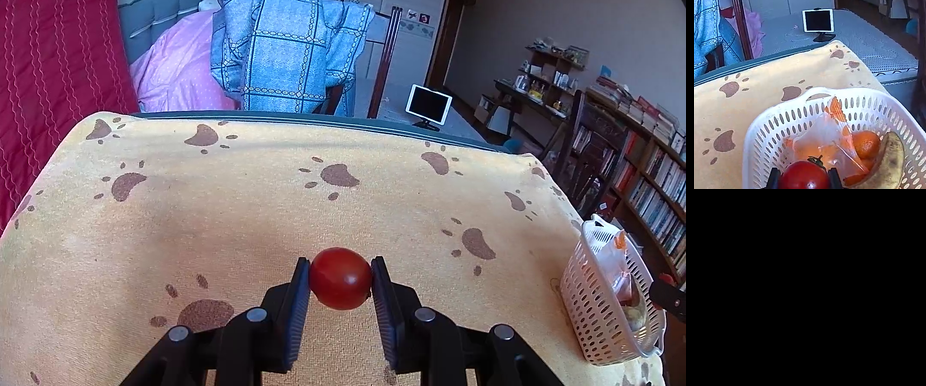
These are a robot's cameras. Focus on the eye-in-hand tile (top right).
the browned banana near <889, 168> observed depth (inches) = 6
pixel <837, 21> observed depth (inches) = 74
pixel <877, 45> observed depth (inches) = 51
pixel <748, 122> observed depth (inches) = 12
pixel <827, 29> observed depth (inches) = 55
pixel <923, 114> observed depth (inches) = 38
depth reading for pixel <779, 97> (inches) = 14
